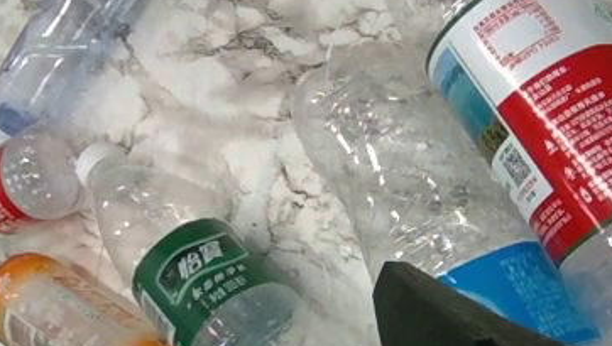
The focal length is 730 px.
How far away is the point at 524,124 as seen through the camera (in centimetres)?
25.7

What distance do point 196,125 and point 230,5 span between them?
0.243ft

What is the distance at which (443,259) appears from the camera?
0.304 metres

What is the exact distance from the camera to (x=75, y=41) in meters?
0.474

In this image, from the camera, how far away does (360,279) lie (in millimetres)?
361

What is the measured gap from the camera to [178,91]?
45.7 centimetres

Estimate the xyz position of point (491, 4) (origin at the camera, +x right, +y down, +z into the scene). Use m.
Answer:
(0.063, -0.059, 0.271)

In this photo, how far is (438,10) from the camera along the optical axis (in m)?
0.325

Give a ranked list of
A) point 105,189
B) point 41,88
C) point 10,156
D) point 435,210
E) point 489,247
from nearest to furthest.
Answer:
point 489,247 → point 435,210 → point 105,189 → point 10,156 → point 41,88

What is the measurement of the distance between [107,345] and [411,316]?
0.971 feet

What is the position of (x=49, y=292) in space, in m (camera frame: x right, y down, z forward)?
(-0.158, 0.074, 0.435)

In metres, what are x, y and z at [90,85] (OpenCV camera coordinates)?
(-0.156, -0.064, 0.513)

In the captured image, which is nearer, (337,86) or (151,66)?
(337,86)

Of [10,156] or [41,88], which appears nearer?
[10,156]

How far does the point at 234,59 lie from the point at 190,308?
0.157 meters

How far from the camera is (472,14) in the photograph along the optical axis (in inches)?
10.74

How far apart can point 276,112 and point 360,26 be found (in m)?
0.066

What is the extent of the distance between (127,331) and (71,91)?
195 mm

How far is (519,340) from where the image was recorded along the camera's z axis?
10.3 centimetres

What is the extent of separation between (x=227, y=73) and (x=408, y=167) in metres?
0.146

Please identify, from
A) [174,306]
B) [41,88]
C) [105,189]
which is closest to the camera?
[174,306]

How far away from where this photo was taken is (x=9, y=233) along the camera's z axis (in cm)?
50.2

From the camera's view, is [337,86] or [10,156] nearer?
[337,86]
